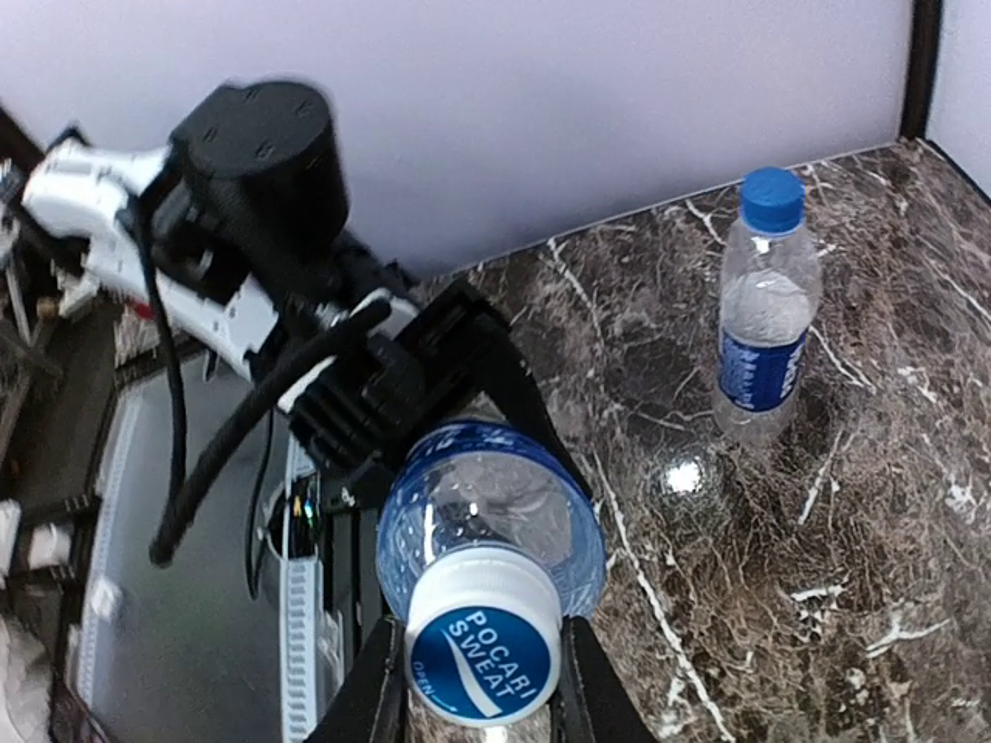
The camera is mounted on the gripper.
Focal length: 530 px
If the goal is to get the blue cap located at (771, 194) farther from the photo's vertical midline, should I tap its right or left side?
left
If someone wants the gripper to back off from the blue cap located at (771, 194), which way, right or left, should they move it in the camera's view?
left
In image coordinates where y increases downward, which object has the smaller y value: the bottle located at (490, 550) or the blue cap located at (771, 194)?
the blue cap
